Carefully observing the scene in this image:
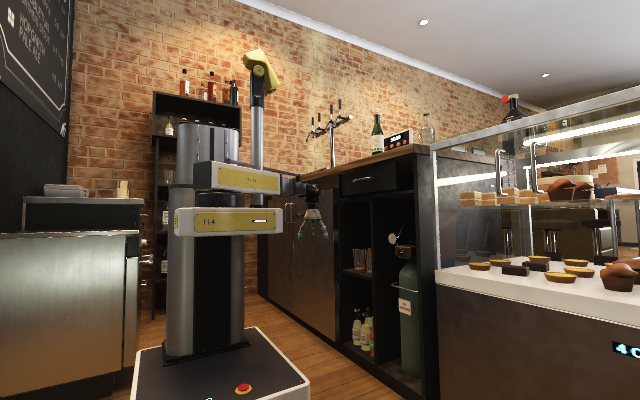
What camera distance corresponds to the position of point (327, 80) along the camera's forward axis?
3533 millimetres

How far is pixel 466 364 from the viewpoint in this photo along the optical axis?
1.009m

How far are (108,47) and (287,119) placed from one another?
66.55 inches

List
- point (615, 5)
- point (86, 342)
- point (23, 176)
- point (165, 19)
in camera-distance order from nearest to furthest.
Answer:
point (86, 342) → point (23, 176) → point (165, 19) → point (615, 5)

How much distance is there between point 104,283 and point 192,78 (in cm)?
216.1

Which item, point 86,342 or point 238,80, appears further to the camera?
point 238,80

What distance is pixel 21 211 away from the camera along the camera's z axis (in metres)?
1.487

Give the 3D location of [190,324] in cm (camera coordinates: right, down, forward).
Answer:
(-48.0, 46.1, 104.9)

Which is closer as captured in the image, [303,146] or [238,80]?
[238,80]

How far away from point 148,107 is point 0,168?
1434 mm

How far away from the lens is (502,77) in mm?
4884

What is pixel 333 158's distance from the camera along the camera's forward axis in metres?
2.163

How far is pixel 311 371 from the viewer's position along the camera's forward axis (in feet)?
4.636

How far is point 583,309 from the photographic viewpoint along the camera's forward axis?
738mm

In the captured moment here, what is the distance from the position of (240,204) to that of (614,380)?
122.9 centimetres

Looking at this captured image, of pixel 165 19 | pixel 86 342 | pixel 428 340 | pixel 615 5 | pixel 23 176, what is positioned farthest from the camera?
pixel 615 5

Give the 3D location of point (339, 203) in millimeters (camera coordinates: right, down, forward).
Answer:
(113, 20, 1641)

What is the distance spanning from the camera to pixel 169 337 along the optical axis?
1038mm

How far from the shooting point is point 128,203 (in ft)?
5.633

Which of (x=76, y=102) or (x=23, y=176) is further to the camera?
(x=76, y=102)

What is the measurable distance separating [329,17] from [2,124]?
10.429 feet

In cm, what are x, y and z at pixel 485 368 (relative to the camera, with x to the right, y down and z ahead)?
(55.6, 56.6, 95.1)

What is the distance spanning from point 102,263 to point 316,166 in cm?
240.9
